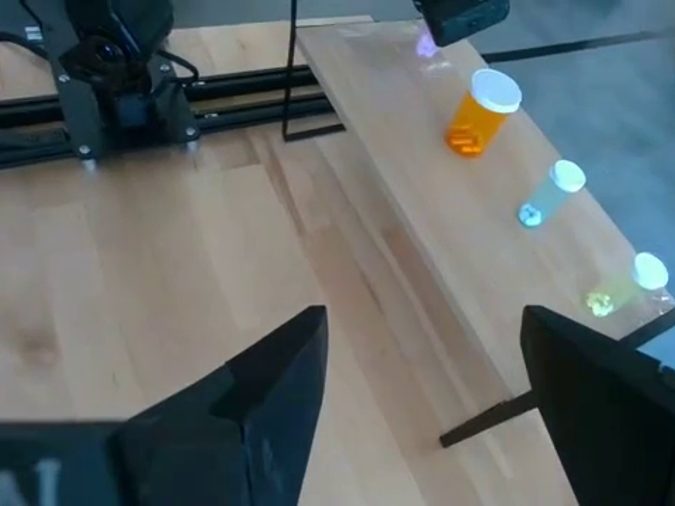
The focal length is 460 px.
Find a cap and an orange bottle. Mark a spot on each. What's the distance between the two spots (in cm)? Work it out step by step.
Cap: at (570, 180), depth ≈ 35.3 cm
Orange bottle: at (492, 100), depth ≈ 37.1 cm
Offset in the image plane ≈ 8.8 cm
Depth offset = 37.1 - 35.3 = 1.8 cm
Total distance = sqrt(offset in the image plane^2 + depth offset^2) = sqrt(8.8^2 + 1.8^2) = 9.0 cm
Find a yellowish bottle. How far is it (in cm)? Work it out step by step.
Position in the image: (620, 288)
Opposite edges: (587, 301), (664, 264)
Size in the image = sqrt((664 - 587)^2 + (301 - 264)^2) = 85 px
Real size ≈ 6.5 cm
Distance = focal length * real size / size in the image = 460 * 6.5 / 85 = 35.2 cm
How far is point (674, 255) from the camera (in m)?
1.863
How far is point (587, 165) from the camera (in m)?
2.010
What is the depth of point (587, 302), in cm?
37.1
